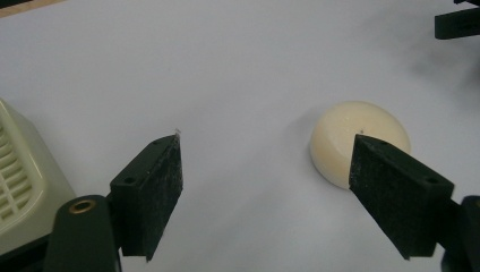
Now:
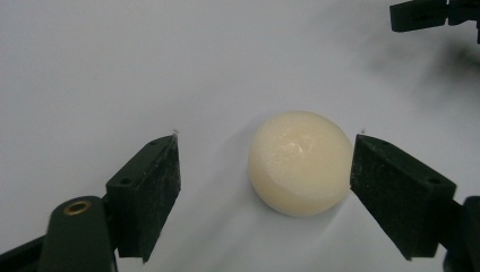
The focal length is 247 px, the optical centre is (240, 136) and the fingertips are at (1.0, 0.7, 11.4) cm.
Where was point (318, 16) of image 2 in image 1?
[362, 25]
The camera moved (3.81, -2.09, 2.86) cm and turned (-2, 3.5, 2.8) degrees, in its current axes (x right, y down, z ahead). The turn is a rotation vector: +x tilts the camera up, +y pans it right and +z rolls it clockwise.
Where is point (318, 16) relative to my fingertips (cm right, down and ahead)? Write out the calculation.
In image 1: (362, 25)
Lens distortion: small
Without the rotation = (362, 25) rotated by (2, -3.5, -2.8) degrees = (340, 12)
Parallax in x = 340 - 318 = 22 px
Pixels from centre = 340 - 240 = 100 px
Depth = (focal length * move right - pixels from centre * move ahead) / parallax = (247 * 3.81 - 100 * 2.86) / 22 = (941.07 - 286) / 22 = 655.07 / 22 = 29.8 cm
Right of the camera ≈ 9.6 cm
Down from the camera ≈ -14.6 cm
Offset = (right, down, depth) - fingertips = (9.6, -14.6, 29.8) - (1.0, 0.7, 11.4) = (8.6, -15.3, 18.4) cm
Would the fingertips close on that exact spot? no
